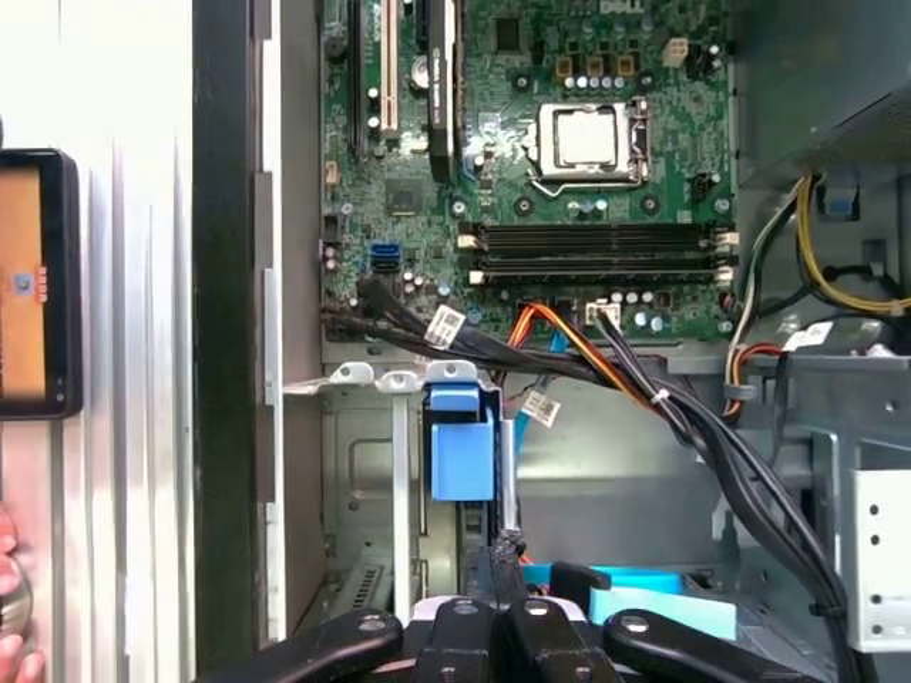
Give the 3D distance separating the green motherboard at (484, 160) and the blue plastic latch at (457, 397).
about 195 millimeters
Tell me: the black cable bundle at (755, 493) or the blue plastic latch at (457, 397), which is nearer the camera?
the blue plastic latch
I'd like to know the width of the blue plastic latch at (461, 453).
about 21 millimeters
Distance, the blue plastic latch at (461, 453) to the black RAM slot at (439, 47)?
about 195 millimeters
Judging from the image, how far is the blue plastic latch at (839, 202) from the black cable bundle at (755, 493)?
about 217 millimeters
